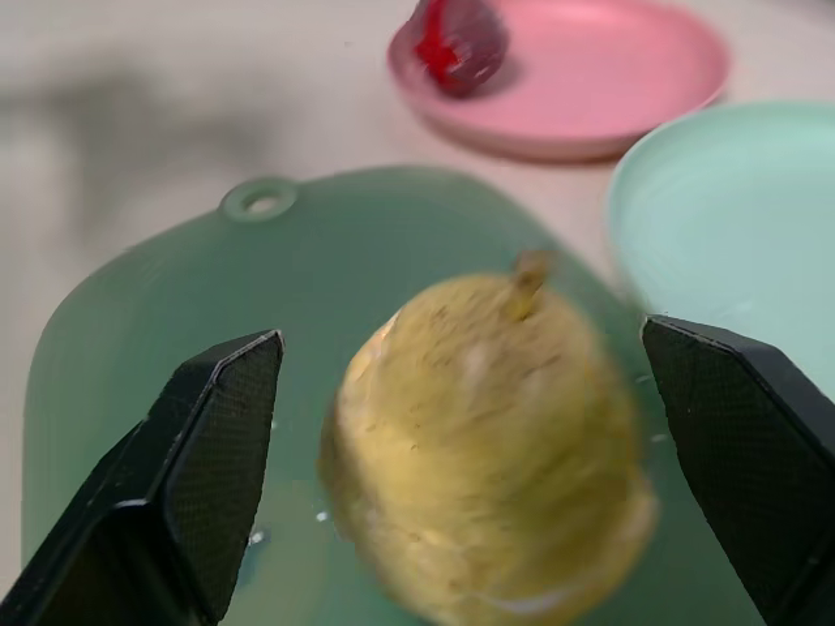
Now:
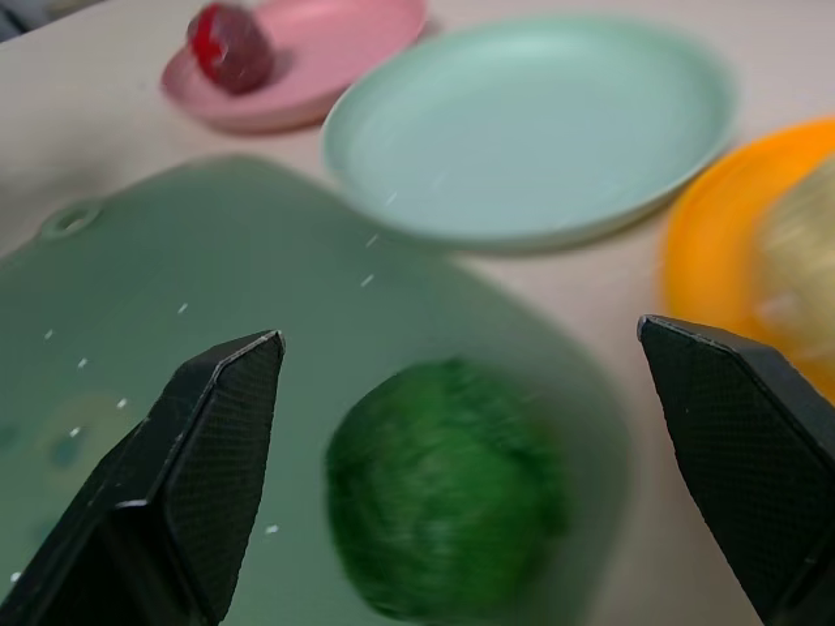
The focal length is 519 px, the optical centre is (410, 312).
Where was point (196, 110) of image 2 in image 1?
[416, 103]
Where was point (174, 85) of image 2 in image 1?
[397, 65]
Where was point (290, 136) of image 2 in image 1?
[522, 165]
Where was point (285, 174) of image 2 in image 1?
[518, 216]
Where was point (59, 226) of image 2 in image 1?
[243, 203]
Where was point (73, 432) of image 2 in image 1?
hidden
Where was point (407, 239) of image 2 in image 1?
hidden
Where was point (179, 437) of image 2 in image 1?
on the gripper
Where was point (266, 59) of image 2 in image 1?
[501, 60]
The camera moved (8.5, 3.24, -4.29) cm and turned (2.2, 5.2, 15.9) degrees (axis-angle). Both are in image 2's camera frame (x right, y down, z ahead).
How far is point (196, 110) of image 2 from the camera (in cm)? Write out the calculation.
In image 1: (416, 103)
Lens distortion: small
Without the rotation = (416, 103) rotated by (-2.2, -5.2, -15.9) degrees = (315, 137)
Shift in x = 315 − 196 = 119 px
Pixels from centre = 315 − 410 = -95 px
Depth = (focal length × move right − pixels from centre × move ahead) ÷ shift = (519 × 8.5 − (-95) × (-4.29)) ÷ 119 = (4411.5 − 407.55) ÷ 119 = 4003.95 ÷ 119 = 33.6 cm
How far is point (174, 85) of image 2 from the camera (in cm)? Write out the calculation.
In image 1: (397, 65)
Lens distortion: small
Without the rotation = (397, 65) rotated by (-2.2, -5.2, -15.9) degrees = (286, 105)
Shift in x = 286 − 174 = 112 px
Pixels from centre = 286 − 410 = -124 px
Depth = (focal length × move right − pixels from centre × move ahead) ÷ shift = (519 × 8.5 − (-124) × (-4.29)) ÷ 112 = (4411.5 − 531.96) ÷ 112 = 3879.54 ÷ 112 = 34.6 cm
